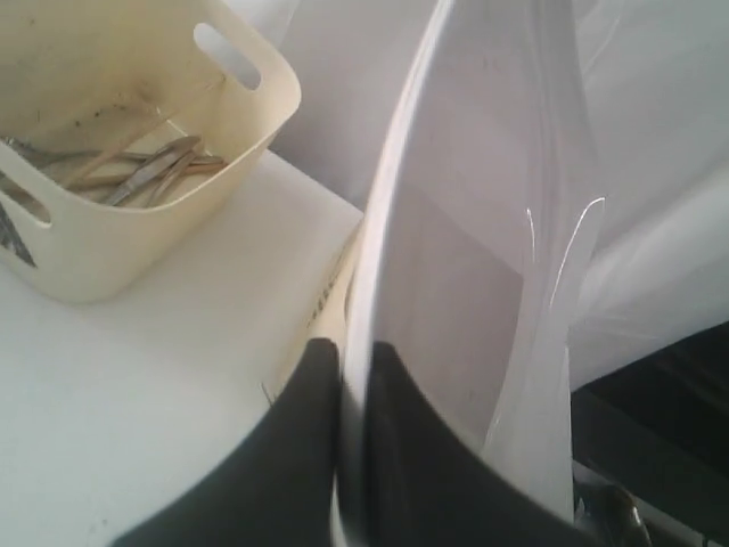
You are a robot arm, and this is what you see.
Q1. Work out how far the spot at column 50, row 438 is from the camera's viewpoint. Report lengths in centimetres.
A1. 39.3

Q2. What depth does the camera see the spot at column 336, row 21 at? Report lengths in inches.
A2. 24.2

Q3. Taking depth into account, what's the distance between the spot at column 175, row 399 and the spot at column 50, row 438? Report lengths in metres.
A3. 0.090

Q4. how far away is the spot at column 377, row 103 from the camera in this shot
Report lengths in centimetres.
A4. 67.3

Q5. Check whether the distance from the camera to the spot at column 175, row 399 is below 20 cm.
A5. No.

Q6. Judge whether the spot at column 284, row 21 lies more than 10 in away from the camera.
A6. Yes.

